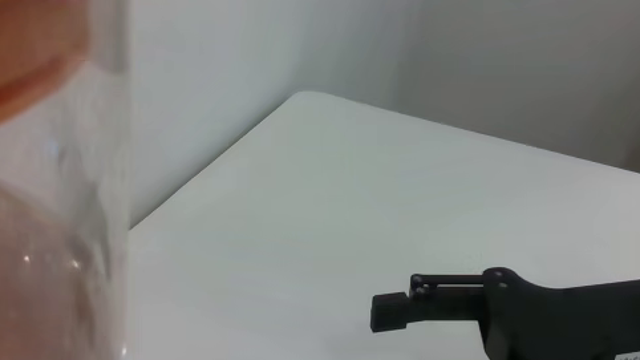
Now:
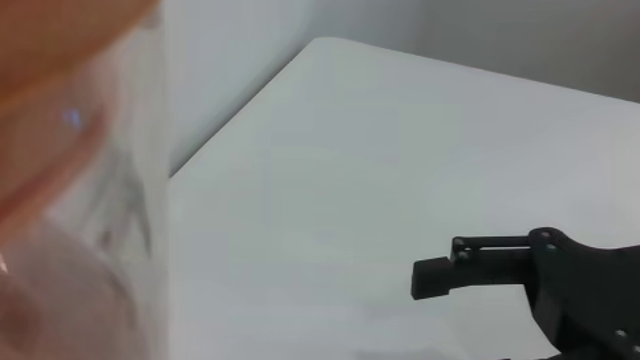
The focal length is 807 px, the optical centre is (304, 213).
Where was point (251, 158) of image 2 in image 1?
[231, 200]
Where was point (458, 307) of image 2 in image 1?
[422, 345]
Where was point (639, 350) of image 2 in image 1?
out of view
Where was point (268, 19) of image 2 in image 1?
[253, 69]
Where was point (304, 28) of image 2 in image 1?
[288, 80]
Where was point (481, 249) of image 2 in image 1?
[438, 286]
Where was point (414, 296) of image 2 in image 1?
[373, 329]
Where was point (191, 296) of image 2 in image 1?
[166, 328]
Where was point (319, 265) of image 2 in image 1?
[291, 302]
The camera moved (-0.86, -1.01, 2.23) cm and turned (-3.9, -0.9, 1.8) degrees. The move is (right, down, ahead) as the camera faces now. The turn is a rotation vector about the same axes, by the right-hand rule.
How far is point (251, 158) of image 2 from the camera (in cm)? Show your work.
Same point in image 1: (231, 200)
Lens distortion: small
Corrected for the turn = (231, 200) rotated by (3.9, 0.9, -1.8) degrees = (242, 147)
Shift in y = 147 − 158 = -11 px
Pixels from centre = 147 − 213 = -66 px
Depth = (focal length × move down − pixels from centre × move ahead) ÷ shift = (807 × (-1.01) − (-66) × 2.23) ÷ (-11) = (-815.07 − (-147.18)) ÷ (-11) = -667.89 ÷ (-11) = 60.7 cm
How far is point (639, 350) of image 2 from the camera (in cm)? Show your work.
Same point in image 1: out of view, so can't triangulate
Estimated depth ≈ 30.8 cm
